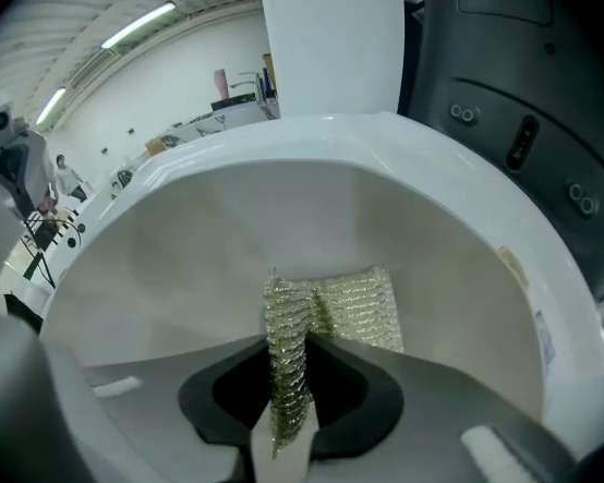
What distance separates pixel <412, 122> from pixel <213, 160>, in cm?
31.3 cm

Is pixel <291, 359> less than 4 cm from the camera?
no

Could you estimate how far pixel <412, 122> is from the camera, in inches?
8.0 in

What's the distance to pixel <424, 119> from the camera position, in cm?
25.5 cm

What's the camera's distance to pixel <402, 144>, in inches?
7.0 in

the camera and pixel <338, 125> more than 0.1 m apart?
yes

